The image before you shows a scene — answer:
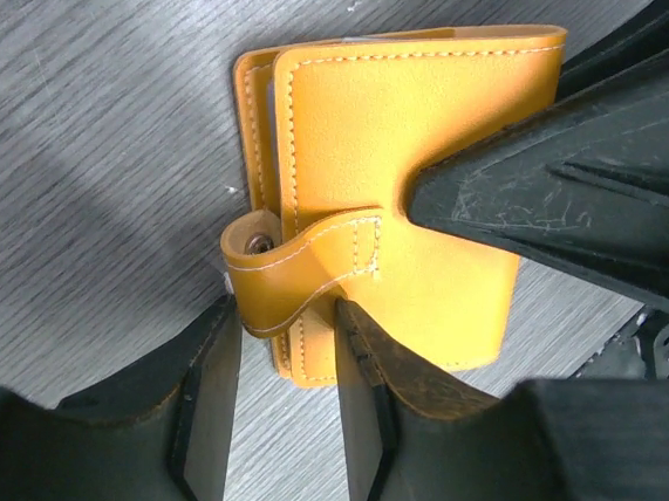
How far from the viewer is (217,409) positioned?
110 millimetres

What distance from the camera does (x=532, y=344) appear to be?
249 millimetres

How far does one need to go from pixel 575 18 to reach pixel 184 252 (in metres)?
0.15

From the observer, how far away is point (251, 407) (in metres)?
0.17

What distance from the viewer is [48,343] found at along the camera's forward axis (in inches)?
4.92

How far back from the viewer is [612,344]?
29.3cm

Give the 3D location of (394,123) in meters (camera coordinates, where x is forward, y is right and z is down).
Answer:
(0.123, 0.014, -0.031)

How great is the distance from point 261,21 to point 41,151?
0.195 feet

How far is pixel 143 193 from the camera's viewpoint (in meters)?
0.12

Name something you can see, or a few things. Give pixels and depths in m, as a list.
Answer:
- card holder [382,162]: 0.128 m

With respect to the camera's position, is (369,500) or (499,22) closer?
(369,500)

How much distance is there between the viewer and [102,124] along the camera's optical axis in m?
0.11

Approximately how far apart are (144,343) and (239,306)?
0.03 meters

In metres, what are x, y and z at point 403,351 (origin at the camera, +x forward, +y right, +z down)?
(0.102, 0.013, 0.020)

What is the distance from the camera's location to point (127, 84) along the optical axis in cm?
11.0

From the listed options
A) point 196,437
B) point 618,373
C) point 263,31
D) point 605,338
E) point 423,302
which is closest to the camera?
point 196,437

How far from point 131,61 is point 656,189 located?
120 mm

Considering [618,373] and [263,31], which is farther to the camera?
[618,373]
